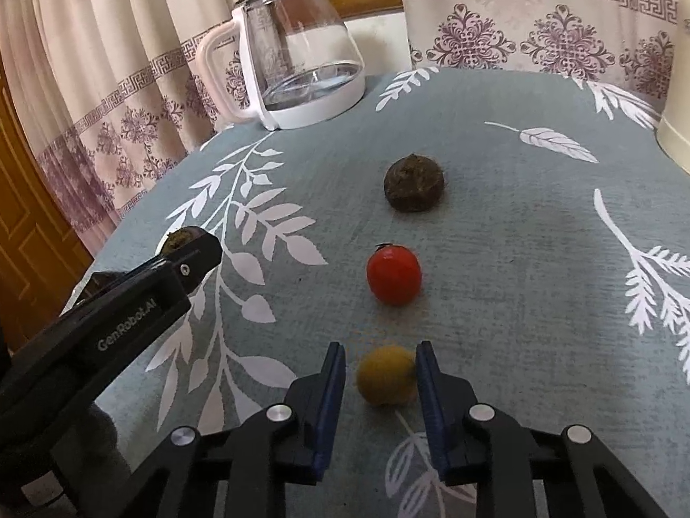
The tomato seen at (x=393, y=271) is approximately 1.1 inches in width.
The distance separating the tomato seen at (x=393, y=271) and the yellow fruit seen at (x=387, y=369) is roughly 2.1 inches.
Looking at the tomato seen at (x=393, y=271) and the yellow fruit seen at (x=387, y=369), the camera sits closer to the yellow fruit.
